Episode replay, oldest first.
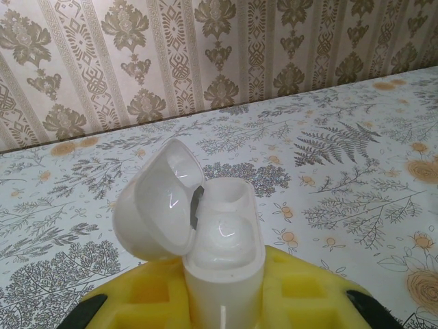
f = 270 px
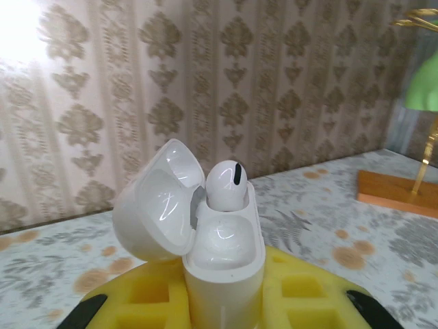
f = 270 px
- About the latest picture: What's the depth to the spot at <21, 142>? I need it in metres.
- 0.406 metres.
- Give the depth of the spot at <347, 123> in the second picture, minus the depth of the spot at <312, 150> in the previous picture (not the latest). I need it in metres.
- 0.325 metres.
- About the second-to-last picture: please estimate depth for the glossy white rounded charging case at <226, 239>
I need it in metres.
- 0.069 metres.
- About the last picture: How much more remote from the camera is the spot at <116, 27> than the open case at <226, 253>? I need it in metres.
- 0.335 metres.
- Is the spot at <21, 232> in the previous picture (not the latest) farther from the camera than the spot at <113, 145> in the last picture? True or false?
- False.
